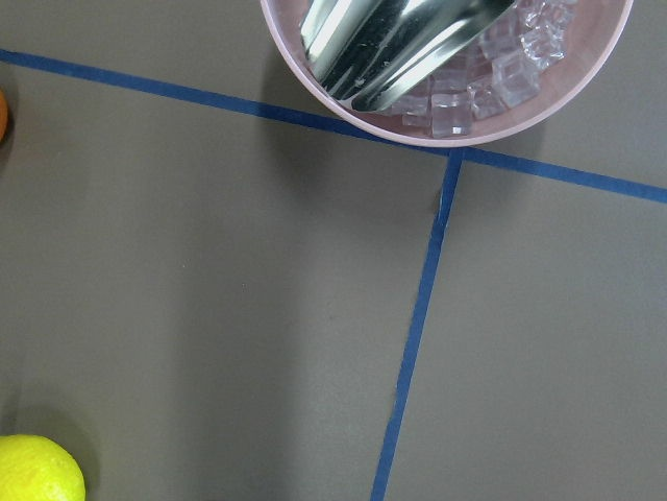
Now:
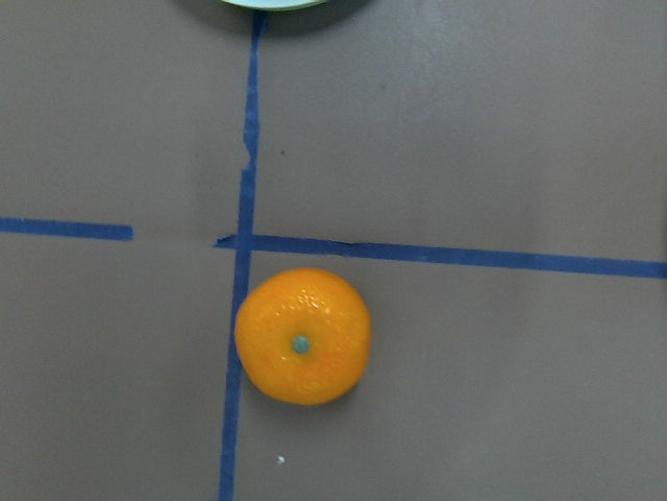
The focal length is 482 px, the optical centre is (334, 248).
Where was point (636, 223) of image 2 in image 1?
[241, 66]
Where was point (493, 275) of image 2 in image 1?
[122, 93]
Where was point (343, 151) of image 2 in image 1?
out of view
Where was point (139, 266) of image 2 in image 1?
out of view
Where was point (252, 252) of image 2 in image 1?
out of view
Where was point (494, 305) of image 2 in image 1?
[120, 118]
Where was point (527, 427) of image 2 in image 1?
[134, 221]
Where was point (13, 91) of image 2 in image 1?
out of view
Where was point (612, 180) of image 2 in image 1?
[227, 26]
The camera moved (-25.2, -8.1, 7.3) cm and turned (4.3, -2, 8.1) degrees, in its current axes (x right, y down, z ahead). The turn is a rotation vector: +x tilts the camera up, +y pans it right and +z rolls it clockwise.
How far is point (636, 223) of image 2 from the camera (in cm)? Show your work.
Match in image 1: (241, 66)
Lens distortion: small
With the camera's turn undone = (241, 66) rotated by (-4.3, 2, -8.1) degrees = (239, 120)
Disparity in x = 239 - 636 = -397 px
Pixels from centre = 239 - 334 = -95 px
Depth = (focal length * move right - pixels from centre * move ahead) / disparity = (482 * (-25.2) - (-95) * 7.3) / (-397) = (-12146.4 - (-693.5)) / (-397) = -11452.9 / (-397) = 28.8 cm
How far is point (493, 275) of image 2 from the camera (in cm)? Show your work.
Match in image 1: (122, 93)
Lens distortion: small
With the camera's turn undone = (122, 93) rotated by (-4.3, 2, -8.1) degrees = (129, 163)
Disparity in x = 129 - 493 = -364 px
Pixels from centre = 129 - 334 = -205 px
Depth = (focal length * move right - pixels from centre * move ahead) / disparity = (482 * (-25.2) - (-205) * 7.3) / (-364) = (-12146.4 - (-1496.5)) / (-364) = -10649.9 / (-364) = 29.3 cm
